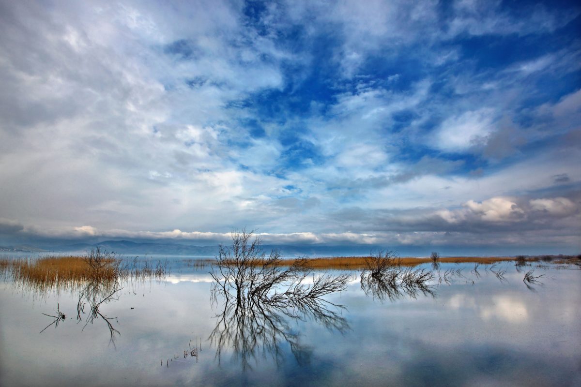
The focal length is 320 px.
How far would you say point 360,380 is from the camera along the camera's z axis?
233 inches

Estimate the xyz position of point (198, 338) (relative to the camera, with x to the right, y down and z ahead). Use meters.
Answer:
(-2.52, 3.98, 8.69)

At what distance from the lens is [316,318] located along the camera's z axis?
1141 centimetres

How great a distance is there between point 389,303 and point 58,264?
79.7ft

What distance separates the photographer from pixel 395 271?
23969mm

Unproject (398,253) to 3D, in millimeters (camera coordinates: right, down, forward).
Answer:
(7506, 4181, 22016)

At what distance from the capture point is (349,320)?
10906 mm

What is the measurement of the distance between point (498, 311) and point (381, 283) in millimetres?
9299

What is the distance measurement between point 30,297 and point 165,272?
14.3 metres

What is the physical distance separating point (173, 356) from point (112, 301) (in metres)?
8.96

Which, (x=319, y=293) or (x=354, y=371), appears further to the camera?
(x=319, y=293)

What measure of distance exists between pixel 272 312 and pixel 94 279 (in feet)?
32.9

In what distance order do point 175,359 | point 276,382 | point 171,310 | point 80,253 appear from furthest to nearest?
point 80,253, point 171,310, point 175,359, point 276,382

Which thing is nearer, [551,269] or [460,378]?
[460,378]

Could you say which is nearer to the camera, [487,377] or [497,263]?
[487,377]

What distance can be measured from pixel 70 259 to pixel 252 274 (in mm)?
25094

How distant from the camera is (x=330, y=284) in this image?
15836 millimetres

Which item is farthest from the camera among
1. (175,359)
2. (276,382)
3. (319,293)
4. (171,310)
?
(319,293)

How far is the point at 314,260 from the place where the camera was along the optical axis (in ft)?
137

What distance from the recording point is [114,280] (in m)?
20.0

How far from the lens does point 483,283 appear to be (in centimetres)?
2122

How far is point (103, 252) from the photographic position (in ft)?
51.9

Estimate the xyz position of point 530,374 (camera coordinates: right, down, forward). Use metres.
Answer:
(4.78, 3.60, 6.32)
